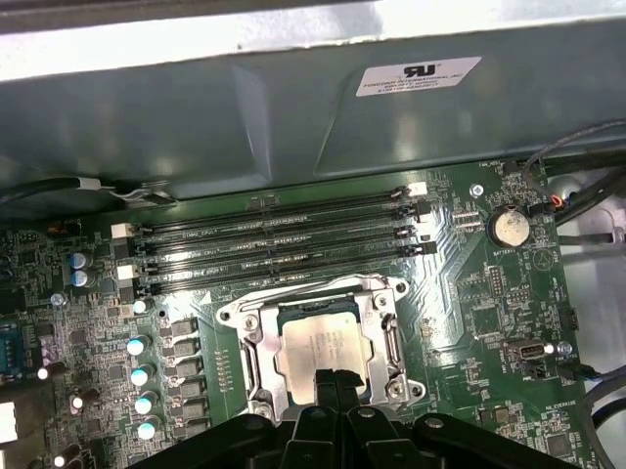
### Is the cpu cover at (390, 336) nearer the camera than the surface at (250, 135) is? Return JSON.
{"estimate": false}

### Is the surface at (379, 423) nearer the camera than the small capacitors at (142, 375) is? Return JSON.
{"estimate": true}

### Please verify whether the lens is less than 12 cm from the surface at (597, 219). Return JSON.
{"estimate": false}

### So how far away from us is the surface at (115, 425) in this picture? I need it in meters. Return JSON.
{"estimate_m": 0.194}

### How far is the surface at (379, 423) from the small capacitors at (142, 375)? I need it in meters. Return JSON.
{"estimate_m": 0.130}

